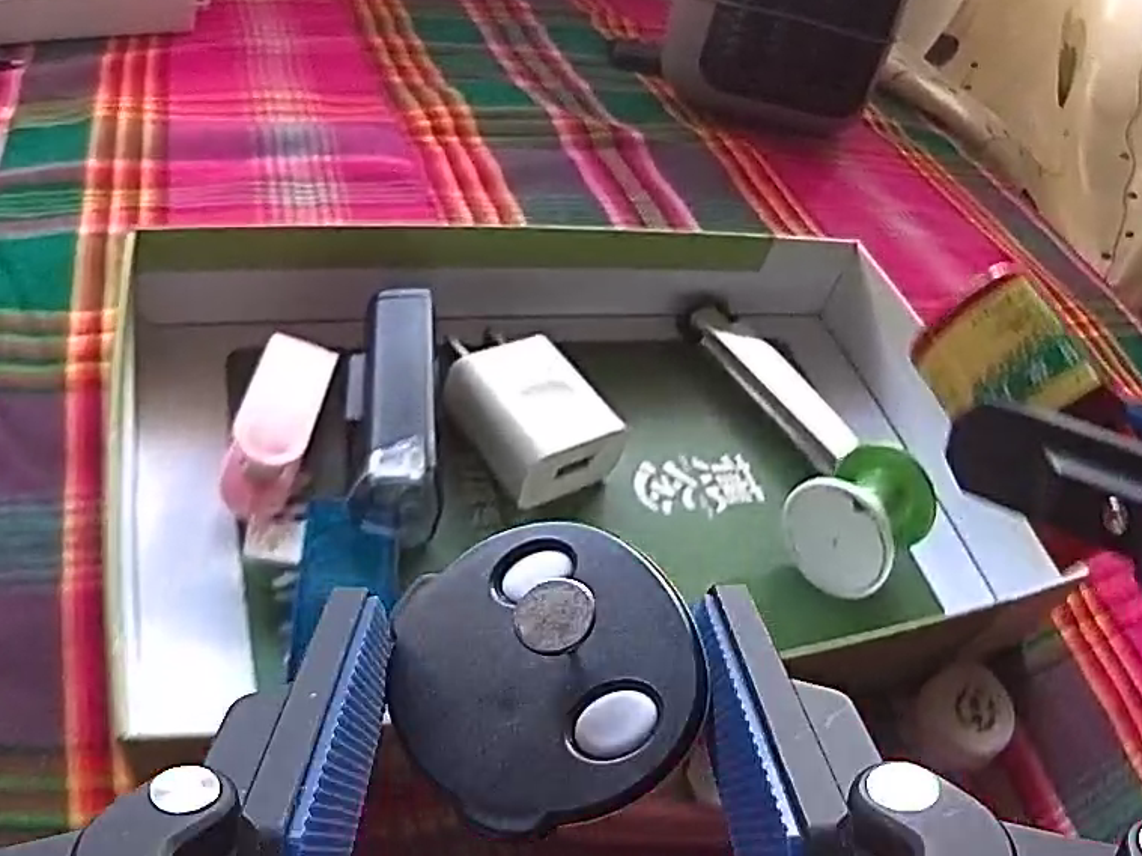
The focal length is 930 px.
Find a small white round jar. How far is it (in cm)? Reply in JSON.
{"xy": [963, 710], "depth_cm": 20.0}
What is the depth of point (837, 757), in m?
0.08
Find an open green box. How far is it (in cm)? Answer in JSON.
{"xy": [176, 491], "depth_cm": 21.7}
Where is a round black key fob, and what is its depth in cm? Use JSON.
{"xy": [548, 679], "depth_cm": 10.9}
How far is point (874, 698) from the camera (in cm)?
21.6
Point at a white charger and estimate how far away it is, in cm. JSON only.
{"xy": [531, 421], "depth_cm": 23.4}
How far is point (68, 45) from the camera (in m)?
0.37
